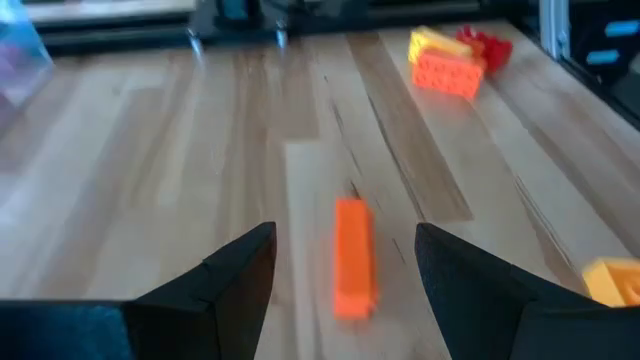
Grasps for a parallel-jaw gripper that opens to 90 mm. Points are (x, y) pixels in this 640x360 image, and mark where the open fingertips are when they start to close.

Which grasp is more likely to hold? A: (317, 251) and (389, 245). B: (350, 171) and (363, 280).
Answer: A

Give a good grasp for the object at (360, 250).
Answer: [[317, 261], [386, 263]]

